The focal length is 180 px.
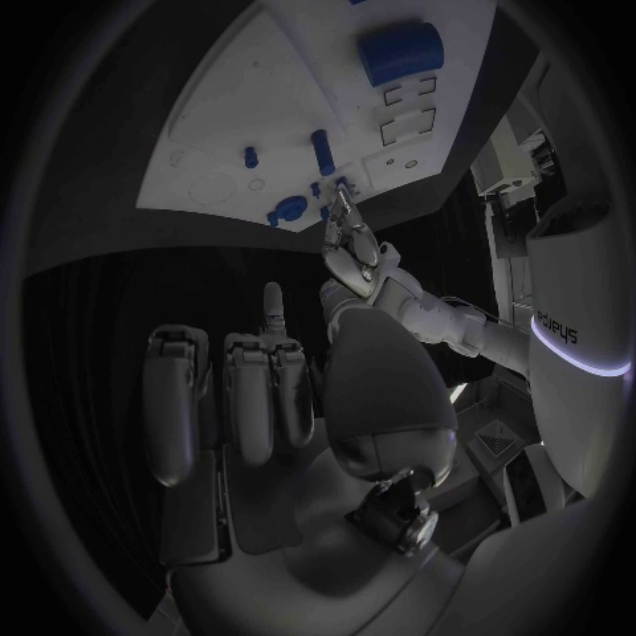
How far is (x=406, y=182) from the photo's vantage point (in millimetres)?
315

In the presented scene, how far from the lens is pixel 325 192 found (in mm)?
309

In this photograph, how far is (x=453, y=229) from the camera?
3.334 ft

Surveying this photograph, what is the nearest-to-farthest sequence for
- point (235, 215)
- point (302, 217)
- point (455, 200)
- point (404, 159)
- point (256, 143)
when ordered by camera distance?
point (256, 143)
point (404, 159)
point (235, 215)
point (302, 217)
point (455, 200)

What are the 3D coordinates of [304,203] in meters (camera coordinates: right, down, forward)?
(-0.017, -0.170, 0.305)

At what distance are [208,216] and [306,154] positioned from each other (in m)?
0.184

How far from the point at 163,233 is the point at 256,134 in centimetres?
22.6

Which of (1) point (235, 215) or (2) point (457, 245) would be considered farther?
(2) point (457, 245)

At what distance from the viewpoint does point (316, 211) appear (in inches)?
14.97

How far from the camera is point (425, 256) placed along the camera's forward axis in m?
1.104

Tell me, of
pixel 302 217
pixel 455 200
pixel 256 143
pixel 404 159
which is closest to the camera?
pixel 256 143

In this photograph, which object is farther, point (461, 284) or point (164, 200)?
point (461, 284)

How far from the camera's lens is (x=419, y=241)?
3.590 ft

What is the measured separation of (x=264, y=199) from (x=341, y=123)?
0.165 m

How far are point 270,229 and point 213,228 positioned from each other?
148 millimetres

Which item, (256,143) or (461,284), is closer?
(256,143)

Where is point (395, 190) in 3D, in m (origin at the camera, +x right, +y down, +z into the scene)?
(0.196, -0.244, 0.358)

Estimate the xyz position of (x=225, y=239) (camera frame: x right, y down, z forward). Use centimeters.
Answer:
(-19.8, -14.2, 36.0)

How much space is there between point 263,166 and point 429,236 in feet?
4.386

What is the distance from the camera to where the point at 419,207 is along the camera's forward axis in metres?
0.513

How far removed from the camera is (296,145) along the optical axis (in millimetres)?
159

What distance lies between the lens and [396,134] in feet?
0.508

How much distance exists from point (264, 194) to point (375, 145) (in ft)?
0.586
